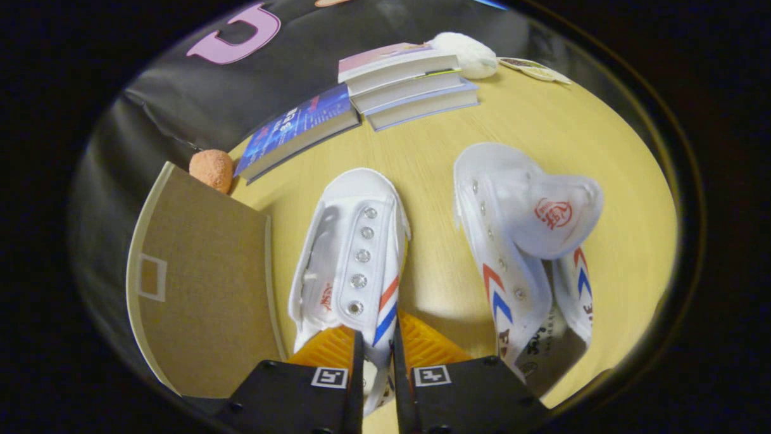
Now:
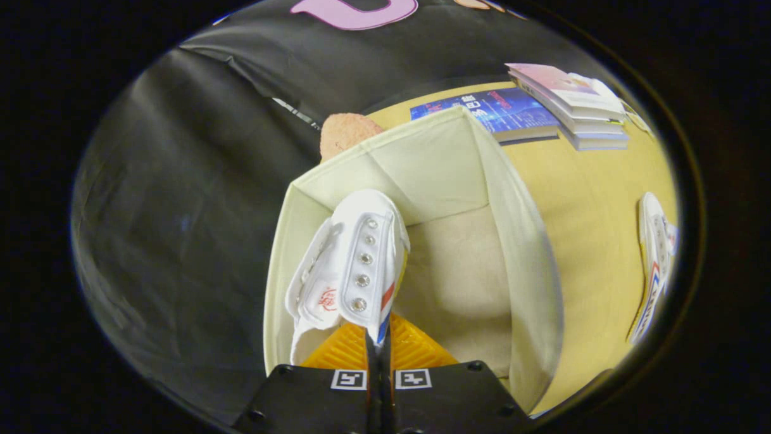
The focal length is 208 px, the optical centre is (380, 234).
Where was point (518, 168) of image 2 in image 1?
[303, 178]
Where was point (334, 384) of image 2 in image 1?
on the gripper
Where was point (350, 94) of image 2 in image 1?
[230, 124]
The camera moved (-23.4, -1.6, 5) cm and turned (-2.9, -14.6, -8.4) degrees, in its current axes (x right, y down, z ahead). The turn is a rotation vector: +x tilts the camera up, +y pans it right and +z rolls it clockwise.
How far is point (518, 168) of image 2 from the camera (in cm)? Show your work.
Same point in image 1: (303, 178)
Lens distortion: too large to triangulate
Estimated depth ≈ 24.6 cm
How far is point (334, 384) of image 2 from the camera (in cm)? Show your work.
Same point in image 1: it moves with the camera, so can't triangulate
Estimated depth ≈ 5.7 cm
